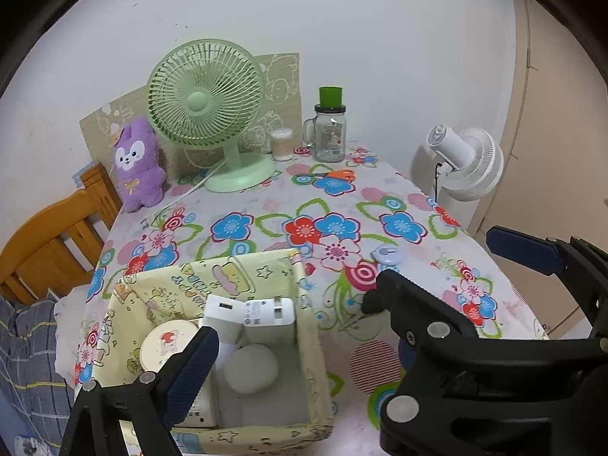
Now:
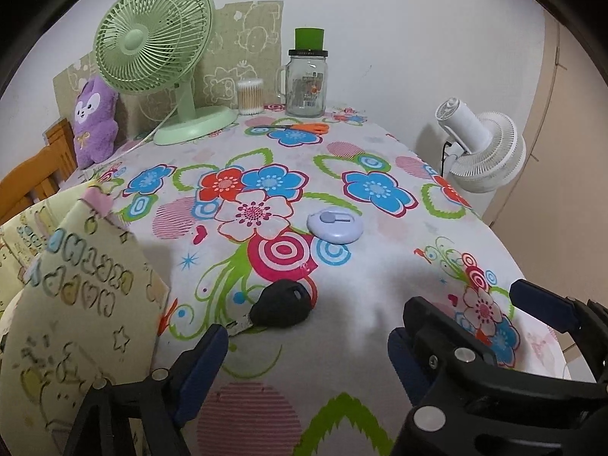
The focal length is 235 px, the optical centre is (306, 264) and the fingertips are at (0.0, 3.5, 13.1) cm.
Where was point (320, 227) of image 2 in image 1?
[381, 257]
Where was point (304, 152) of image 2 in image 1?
[348, 200]
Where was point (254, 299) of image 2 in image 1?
[359, 301]
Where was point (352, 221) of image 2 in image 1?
[396, 252]
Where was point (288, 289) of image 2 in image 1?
[376, 293]
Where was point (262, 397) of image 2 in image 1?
[378, 346]
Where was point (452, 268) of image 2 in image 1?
[452, 270]
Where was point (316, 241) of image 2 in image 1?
[379, 265]
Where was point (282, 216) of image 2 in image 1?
[355, 252]
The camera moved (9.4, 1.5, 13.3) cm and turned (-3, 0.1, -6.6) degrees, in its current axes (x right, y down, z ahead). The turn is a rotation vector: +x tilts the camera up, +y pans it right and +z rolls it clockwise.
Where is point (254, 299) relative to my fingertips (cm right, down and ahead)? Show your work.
Same point in image 1: (359, 301)
Lens distortion: small
Corrected for the turn = (359, 301) rotated by (3, -0.1, 6.6) degrees = (354, 294)
Disparity in x = 354 − 254 = 100 px
Pixels from centre = 354 − 306 = 48 px
Depth = (focal length × move right − pixels from centre × move ahead) ÷ disparity = (235 × 9.4 − 48 × 13.3) ÷ 100 = (2209 − 638.4) ÷ 100 = 1570.6 ÷ 100 = 15.7 cm
Right of the camera = (x − centre x) × depth ÷ focal length = (254 − 306) × 15.7 ÷ 235 = -3.5 cm
Down from the camera = (y − centre y) × depth ÷ focal length = (299 − 264) × 15.7 ÷ 235 = 2.3 cm
Offset = (right, down, depth) − fingertips = (-3.5, 2.3, 15.7) − (0.0, 3.5, 13.1) = (-3.5, -1.2, 2.6) cm
Between the fingers? no
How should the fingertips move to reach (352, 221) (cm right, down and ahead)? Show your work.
Same point in image 1: (396, 252)
Lens distortion: too large to triangulate
Depth ≈ 18.6 cm
Right of the camera = (x − centre x) × depth ÷ focal length = (352 − 306) × 18.6 ÷ 235 = 3.6 cm
Down from the camera = (y − centre y) × depth ÷ focal length = (221 − 264) × 18.6 ÷ 235 = -3.4 cm
Offset = (right, down, depth) − fingertips = (3.6, -3.4, 18.6) − (0.0, 3.5, 13.1) = (3.6, -6.9, 5.5) cm
Between the fingers? no
